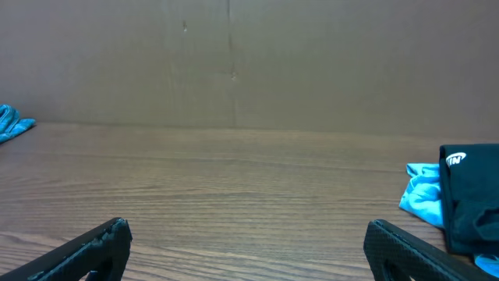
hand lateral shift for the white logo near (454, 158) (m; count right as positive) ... 0.290
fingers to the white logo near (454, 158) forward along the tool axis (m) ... 0.239
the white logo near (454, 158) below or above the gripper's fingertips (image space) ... above
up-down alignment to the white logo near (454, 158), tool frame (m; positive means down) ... 0.099
